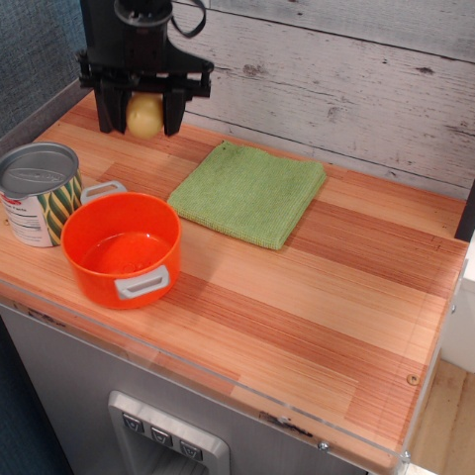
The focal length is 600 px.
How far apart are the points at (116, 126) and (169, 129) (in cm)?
4.3
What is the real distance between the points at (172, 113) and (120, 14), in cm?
9.1
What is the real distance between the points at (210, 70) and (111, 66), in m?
0.073
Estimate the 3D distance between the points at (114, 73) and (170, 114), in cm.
5.3
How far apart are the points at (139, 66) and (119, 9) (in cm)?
4.5
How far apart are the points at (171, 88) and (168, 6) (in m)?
0.064
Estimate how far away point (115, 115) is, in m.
0.476
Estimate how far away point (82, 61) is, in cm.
44.3
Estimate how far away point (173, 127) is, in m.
0.485
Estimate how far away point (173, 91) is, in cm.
45.4
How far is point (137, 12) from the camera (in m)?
0.403
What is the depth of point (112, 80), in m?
0.452
